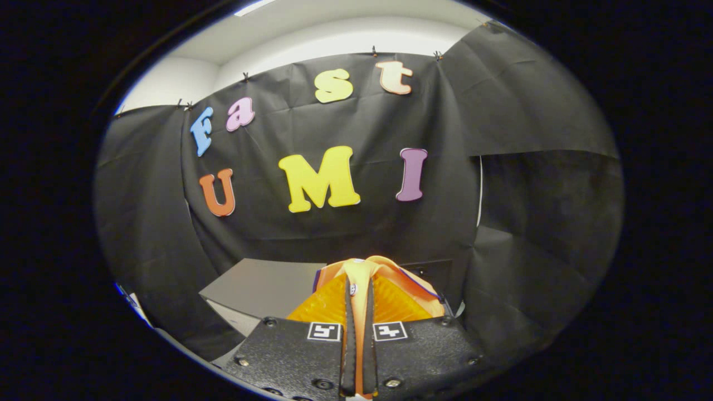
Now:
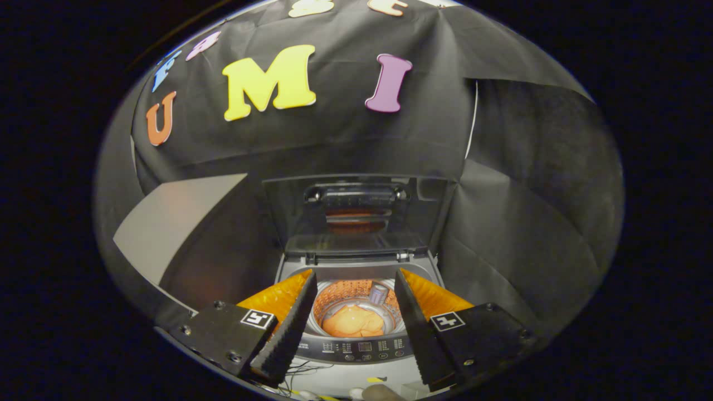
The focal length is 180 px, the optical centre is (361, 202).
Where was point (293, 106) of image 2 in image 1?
[344, 205]
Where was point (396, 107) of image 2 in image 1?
[419, 194]
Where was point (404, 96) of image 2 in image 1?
[424, 184]
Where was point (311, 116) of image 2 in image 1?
[357, 210]
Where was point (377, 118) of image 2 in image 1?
[406, 206]
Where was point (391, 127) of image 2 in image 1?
[417, 211]
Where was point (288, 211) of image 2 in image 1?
hidden
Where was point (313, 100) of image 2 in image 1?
[358, 200]
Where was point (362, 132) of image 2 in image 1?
[397, 219]
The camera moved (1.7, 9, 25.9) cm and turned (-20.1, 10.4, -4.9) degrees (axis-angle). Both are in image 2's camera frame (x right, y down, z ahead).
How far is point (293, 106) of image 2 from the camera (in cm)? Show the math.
Same point in image 1: (344, 205)
Lens distortion: too large to triangulate
Estimated depth ~ 49.5 cm
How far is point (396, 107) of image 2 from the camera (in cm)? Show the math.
Same point in image 1: (419, 194)
Lens distortion: too large to triangulate
Estimated depth ~ 56.8 cm
